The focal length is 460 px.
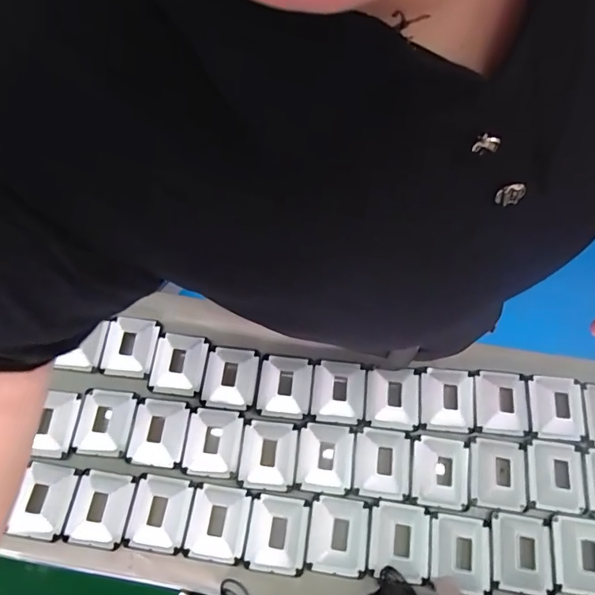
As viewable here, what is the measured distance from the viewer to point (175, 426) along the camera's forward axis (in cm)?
56.7

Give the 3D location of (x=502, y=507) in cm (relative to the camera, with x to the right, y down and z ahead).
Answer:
(24.2, 24.8, 54.0)

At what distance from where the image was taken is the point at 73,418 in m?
0.581

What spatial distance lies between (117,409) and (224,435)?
143mm

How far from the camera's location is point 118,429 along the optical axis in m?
0.571

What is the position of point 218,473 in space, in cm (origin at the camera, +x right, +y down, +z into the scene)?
(-9.6, 21.2, 55.1)

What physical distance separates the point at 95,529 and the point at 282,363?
287 mm

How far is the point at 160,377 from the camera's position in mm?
597

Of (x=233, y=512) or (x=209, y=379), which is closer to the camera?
(x=233, y=512)

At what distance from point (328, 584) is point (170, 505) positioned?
0.649 feet

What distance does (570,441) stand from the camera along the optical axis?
57.1 centimetres

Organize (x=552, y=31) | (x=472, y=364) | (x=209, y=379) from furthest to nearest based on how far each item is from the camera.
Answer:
1. (x=472, y=364)
2. (x=209, y=379)
3. (x=552, y=31)

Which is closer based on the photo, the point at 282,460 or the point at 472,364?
the point at 282,460

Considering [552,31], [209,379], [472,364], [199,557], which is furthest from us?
[472,364]

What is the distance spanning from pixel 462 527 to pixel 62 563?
45.3 centimetres

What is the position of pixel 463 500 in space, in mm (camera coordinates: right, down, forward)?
(197, 240, 541)

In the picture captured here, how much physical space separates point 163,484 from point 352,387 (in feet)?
0.839

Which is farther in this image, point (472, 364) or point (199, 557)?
point (472, 364)

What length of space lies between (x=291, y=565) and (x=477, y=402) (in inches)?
11.61

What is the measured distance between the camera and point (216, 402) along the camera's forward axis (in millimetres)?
588

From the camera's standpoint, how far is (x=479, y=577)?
1.659 ft

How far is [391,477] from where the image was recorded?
544 mm

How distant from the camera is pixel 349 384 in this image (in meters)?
0.581
